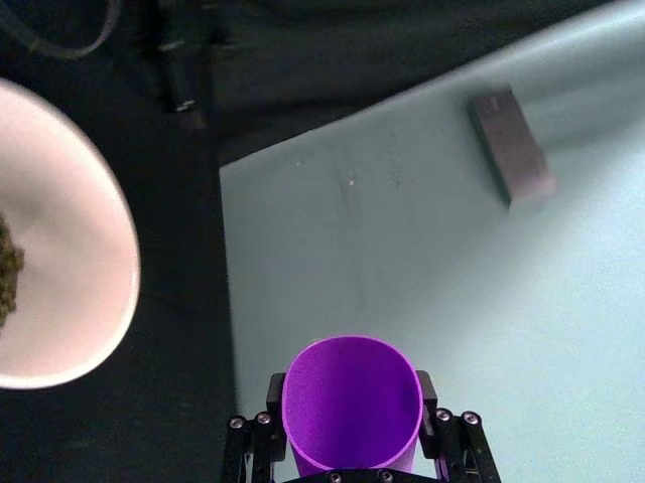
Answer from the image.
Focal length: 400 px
Operator: the depth at the cup @ (351, 405)? Answer in inches.
Robot: Approx. 6.7 inches.
Operator: The small dark block @ (510, 146) to the cup @ (351, 405), how far? Answer in inches.
Robot: Approx. 30.1 inches.
Operator: In terms of depth, which comes first from the camera: point (258, 301) or point (590, 287)?
Robot: Point (590, 287).
Operator: how far between point (596, 336) and point (590, 287)
Answer in inches.
Robot: Approx. 3.4 inches.
Operator: distance from camera to point (596, 336)? Answer in inches.
Robot: Approx. 26.1 inches.
Operator: Find the depth of point (19, 163). Answer in inches.
Robot: Approx. 8.0 inches.
